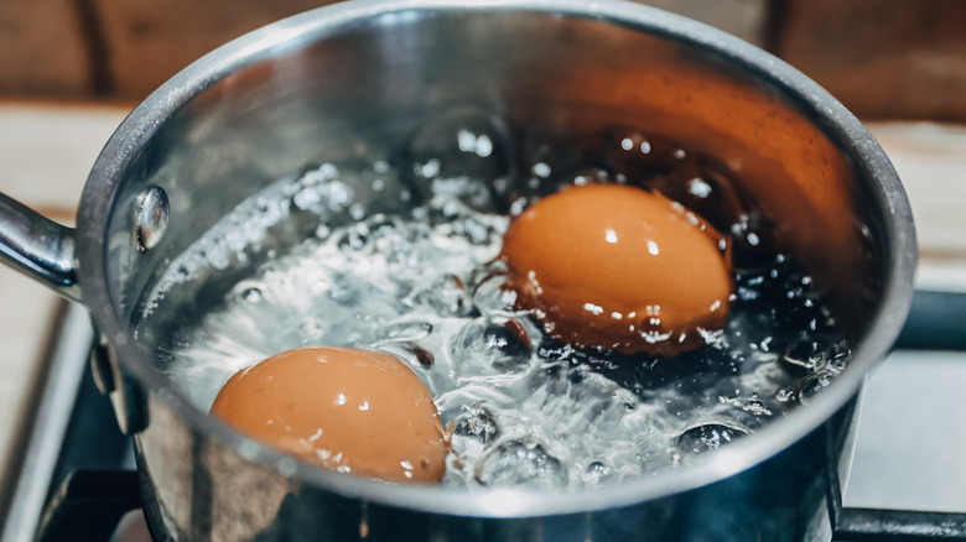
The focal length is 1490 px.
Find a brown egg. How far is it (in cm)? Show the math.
Pixel: (341, 412)
Endpoints: (224, 385), (445, 439)
Span in pixels = √((445 - 224)² + (439 - 385)²) = 228 px
Physical span ≈ 5.2 cm
Depth = focal length × physical span / span in pixels = 1490 × 5.2 / 228 = 34.0 cm
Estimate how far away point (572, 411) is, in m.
0.372
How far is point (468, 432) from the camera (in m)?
0.362
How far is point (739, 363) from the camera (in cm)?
39.0
